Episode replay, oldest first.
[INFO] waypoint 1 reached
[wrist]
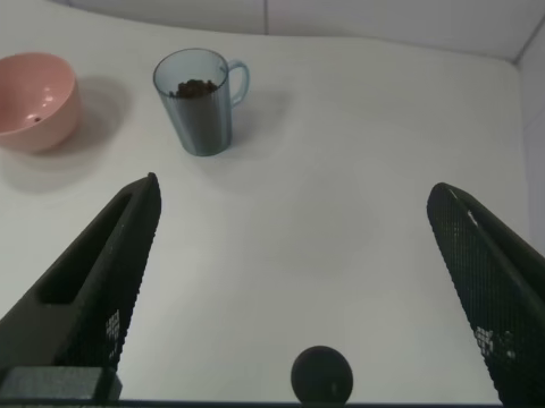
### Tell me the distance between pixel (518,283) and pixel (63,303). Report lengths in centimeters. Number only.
10.1

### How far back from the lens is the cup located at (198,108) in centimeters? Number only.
40.8

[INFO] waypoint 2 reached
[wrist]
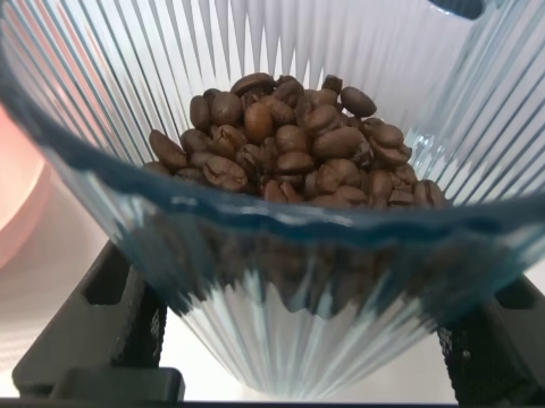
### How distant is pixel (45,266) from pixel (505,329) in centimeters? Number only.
22.0

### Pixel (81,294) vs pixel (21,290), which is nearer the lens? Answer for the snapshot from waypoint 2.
pixel (81,294)

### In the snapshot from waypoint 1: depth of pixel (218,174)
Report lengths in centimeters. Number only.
47.3

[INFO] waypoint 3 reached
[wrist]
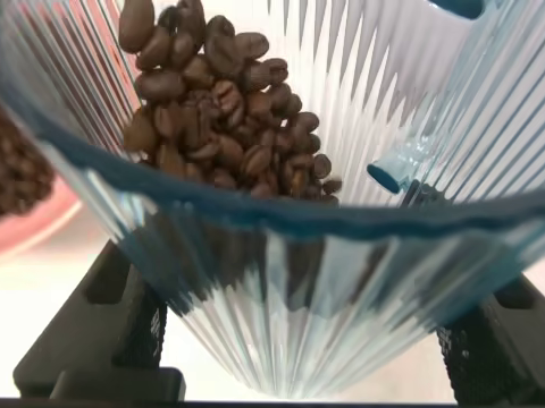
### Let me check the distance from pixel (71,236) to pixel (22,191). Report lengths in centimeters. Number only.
4.5

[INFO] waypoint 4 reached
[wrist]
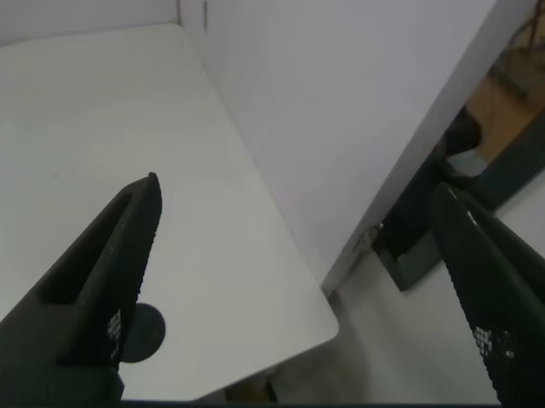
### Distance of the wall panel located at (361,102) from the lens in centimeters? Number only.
28.4

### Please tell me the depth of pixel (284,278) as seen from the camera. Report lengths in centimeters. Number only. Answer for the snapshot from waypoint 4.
41.8

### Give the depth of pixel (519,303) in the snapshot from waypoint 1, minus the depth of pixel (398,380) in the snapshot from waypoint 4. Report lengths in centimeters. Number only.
-29.6

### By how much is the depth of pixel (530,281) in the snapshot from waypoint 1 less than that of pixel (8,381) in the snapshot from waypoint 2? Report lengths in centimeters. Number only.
8.8

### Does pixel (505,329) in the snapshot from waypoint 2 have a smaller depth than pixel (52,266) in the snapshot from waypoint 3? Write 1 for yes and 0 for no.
1

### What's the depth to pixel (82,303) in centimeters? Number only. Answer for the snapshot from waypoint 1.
7.5

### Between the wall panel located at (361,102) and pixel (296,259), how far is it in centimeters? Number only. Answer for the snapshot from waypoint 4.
21.1

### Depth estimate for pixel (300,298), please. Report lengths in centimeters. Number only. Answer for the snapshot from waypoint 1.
39.0

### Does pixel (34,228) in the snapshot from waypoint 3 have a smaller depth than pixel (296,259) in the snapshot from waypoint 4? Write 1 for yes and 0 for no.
1

